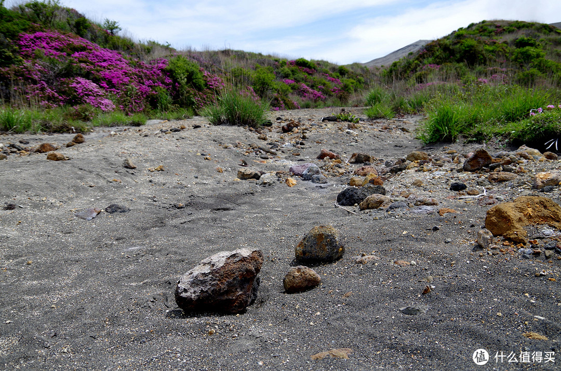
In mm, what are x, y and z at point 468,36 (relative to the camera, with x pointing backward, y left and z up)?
(-19703, -11285, 8990)

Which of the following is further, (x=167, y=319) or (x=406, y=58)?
(x=406, y=58)

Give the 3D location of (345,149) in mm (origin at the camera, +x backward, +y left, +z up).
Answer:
(-6316, -1256, 690)

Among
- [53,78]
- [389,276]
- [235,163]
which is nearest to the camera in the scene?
[389,276]

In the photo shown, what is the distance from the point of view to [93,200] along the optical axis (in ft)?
10.9

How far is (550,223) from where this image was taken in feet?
6.28

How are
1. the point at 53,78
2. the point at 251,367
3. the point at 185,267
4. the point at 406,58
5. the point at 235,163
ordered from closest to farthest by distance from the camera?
the point at 251,367, the point at 185,267, the point at 235,163, the point at 53,78, the point at 406,58

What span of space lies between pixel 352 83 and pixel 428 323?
1954 centimetres

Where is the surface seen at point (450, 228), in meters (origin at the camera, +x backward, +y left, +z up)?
(-2.20, -1.14, -0.29)

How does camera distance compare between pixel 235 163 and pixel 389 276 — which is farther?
pixel 235 163

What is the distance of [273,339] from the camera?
4.59 feet

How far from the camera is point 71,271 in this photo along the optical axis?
81.7 inches

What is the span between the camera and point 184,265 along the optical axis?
85.3 inches

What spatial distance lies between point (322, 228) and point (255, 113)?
18.1 ft

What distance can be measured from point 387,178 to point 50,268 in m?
3.52

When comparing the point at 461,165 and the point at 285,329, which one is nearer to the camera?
the point at 285,329

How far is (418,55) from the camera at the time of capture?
17.9m

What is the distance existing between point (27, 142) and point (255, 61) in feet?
54.0

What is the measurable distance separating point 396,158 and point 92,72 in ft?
30.0

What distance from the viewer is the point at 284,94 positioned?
46.8ft

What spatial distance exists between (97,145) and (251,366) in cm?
489

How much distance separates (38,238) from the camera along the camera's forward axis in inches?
98.3

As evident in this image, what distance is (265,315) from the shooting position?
5.21ft
